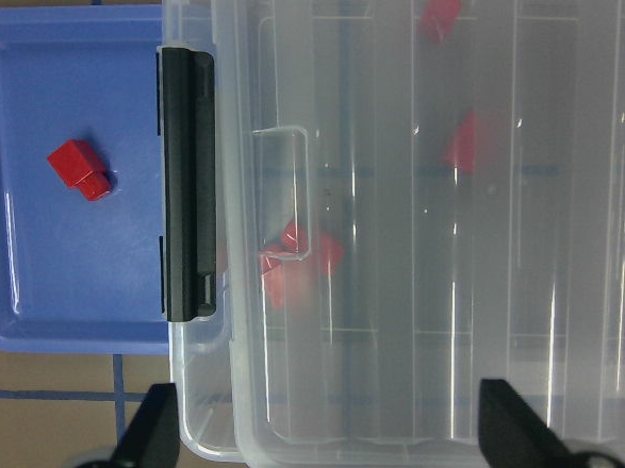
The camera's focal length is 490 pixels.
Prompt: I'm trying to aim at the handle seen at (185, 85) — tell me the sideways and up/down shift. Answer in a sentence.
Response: It needs 0.077 metres to the left and 0.120 metres up.

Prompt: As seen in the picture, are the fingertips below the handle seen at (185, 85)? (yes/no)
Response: Yes.

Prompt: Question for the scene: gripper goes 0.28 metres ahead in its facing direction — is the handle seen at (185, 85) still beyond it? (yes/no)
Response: no

